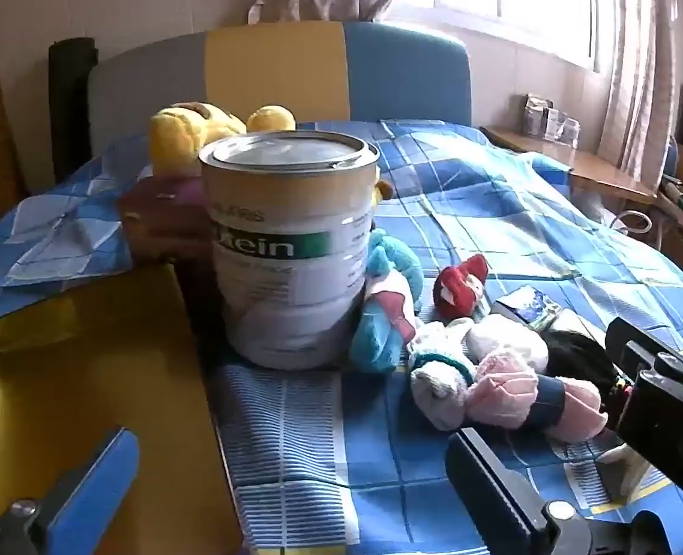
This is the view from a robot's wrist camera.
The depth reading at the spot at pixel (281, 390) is 27.3 centimeters.
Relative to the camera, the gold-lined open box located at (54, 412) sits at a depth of 22.6 centimeters.
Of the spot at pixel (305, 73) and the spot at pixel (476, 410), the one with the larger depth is the spot at pixel (305, 73).
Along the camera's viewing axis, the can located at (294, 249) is 23.3 centimeters out.
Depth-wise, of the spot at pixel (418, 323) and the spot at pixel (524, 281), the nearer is the spot at pixel (418, 323).
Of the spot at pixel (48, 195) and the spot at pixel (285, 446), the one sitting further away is the spot at pixel (48, 195).
